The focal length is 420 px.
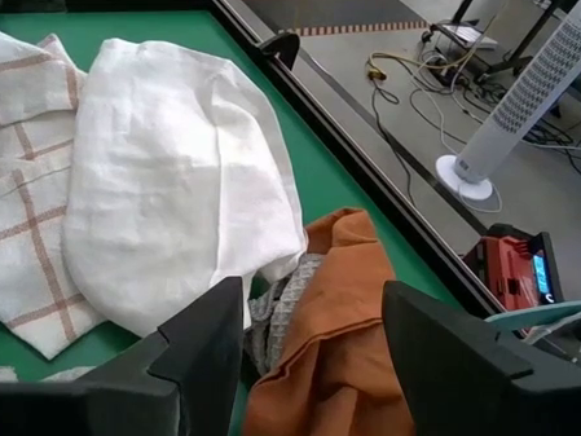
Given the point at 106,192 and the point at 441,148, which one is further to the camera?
the point at 441,148

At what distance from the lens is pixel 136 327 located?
252mm

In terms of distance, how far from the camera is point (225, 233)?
276 millimetres

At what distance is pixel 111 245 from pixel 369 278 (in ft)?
0.556

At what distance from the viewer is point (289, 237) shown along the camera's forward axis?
0.936 ft

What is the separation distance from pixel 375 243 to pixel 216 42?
0.427 metres

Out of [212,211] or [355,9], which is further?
[355,9]

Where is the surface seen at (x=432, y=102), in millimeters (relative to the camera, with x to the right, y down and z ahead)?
(873, -708, 2609)

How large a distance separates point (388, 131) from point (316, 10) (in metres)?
1.318

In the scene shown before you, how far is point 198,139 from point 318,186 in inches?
7.00

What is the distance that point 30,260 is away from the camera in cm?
27.7

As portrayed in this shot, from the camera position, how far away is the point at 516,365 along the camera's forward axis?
6.4cm

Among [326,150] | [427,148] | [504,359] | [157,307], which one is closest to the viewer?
[504,359]

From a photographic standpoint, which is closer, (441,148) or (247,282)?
(247,282)

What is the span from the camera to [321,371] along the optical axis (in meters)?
0.237

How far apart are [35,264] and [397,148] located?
80.85 inches

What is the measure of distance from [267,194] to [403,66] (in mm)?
2809

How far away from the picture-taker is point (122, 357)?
6.3cm

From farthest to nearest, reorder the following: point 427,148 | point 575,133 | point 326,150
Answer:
point 575,133 > point 427,148 > point 326,150

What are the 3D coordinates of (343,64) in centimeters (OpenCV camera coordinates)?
(32.4, -94.7, 260.1)

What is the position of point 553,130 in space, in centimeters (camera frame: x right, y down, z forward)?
(177.6, -59.6, 288.2)

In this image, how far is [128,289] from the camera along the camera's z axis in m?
0.256

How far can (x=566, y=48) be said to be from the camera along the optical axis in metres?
1.593
